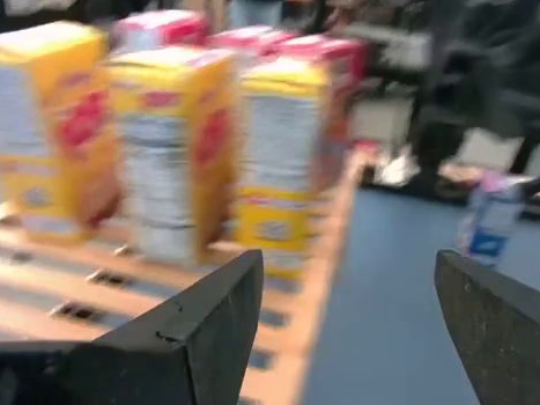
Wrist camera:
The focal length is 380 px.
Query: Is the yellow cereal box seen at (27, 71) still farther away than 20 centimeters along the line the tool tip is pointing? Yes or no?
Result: No.
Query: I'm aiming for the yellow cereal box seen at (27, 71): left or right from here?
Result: Going by the photo, left.
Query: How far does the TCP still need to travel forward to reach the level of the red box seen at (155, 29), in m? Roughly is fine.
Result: That'd be 0.23 meters.
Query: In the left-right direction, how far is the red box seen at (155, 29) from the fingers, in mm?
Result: I'd say 139 millimeters left.
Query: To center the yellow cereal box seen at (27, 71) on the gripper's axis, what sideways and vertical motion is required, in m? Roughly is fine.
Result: Move 0.16 meters left and 0.05 meters up.
